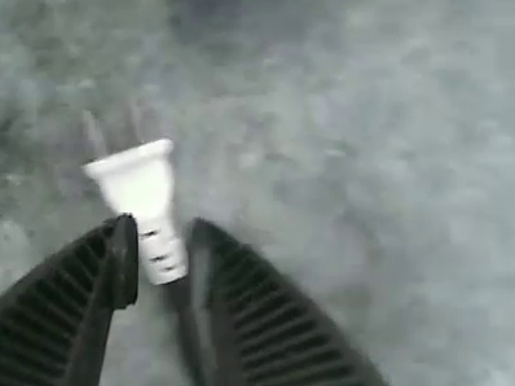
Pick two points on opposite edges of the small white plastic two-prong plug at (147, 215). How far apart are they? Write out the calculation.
True size ≈ 3.9 cm
Edge pixels: (126, 150), (170, 282)
Apparent size = √((170 - 126)² + (282 - 150)²) = 139 px
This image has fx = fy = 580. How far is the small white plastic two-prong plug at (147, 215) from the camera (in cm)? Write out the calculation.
Depth = focal length × true size / apparent size = 580 × 3.9 / 139 = 16.3 cm
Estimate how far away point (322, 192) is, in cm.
18.3
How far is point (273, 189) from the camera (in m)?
0.179
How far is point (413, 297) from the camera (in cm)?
18.6
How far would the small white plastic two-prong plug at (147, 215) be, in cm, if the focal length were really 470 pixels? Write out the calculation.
Depth = focal length × true size / apparent size = 470 × 3.9 / 139 = 13.2 cm
